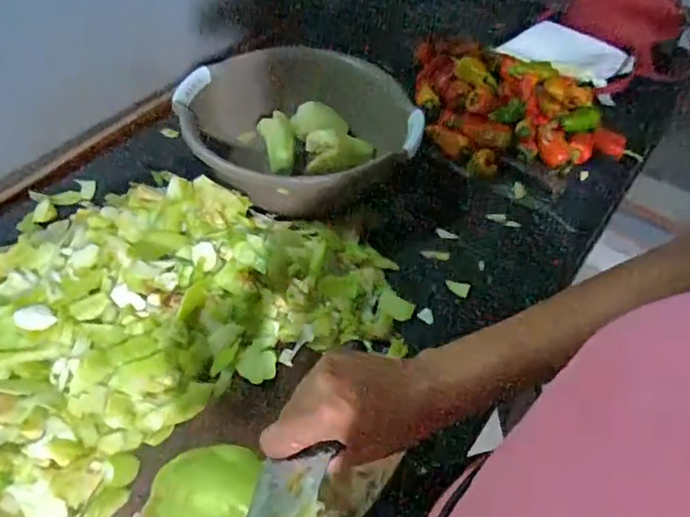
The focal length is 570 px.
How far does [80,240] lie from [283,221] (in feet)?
0.908

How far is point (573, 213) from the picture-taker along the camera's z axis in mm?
985

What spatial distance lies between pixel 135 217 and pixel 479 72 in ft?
2.368

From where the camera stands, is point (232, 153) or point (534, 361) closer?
point (534, 361)

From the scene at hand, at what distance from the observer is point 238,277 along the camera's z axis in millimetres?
718

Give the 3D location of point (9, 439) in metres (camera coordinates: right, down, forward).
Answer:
(-0.352, 0.190, 0.576)

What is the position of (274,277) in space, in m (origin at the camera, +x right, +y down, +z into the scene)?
(-0.093, 0.025, 0.740)

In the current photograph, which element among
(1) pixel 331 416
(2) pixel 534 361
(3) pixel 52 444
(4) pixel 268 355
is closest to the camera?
(1) pixel 331 416

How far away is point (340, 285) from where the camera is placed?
2.560 feet

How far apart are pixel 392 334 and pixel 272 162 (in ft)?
1.294

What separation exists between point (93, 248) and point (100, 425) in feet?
0.734

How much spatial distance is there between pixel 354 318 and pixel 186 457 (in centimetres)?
39.9

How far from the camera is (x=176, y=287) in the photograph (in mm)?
702

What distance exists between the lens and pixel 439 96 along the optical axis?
1.088m

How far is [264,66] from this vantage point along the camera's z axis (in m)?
1.006

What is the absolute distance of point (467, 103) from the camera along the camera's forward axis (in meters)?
1.065

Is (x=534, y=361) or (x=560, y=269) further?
(x=560, y=269)

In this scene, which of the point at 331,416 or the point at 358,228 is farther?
the point at 358,228

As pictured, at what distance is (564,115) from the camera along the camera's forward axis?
108.2cm

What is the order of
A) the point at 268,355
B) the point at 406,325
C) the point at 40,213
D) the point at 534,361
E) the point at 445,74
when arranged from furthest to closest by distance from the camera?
1. the point at 445,74
2. the point at 40,213
3. the point at 406,325
4. the point at 268,355
5. the point at 534,361

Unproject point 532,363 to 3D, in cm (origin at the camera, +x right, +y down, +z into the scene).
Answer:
(13.0, 7.3, 40.6)

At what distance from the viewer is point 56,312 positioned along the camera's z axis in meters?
0.655

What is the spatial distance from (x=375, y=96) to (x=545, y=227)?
37.8 cm
